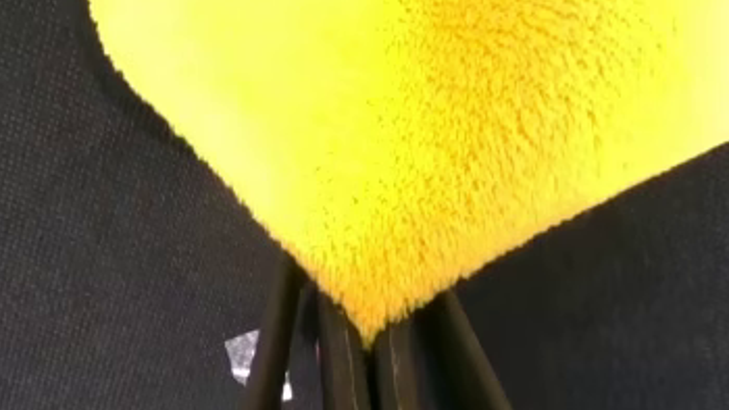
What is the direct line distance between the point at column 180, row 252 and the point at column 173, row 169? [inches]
1 in
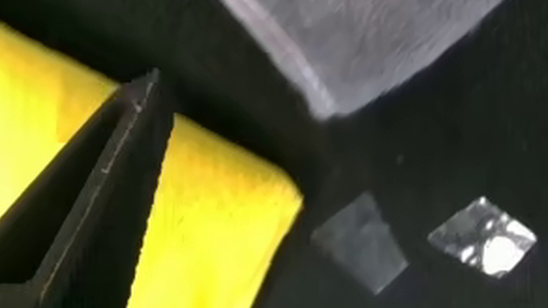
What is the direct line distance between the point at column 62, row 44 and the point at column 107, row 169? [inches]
4 in
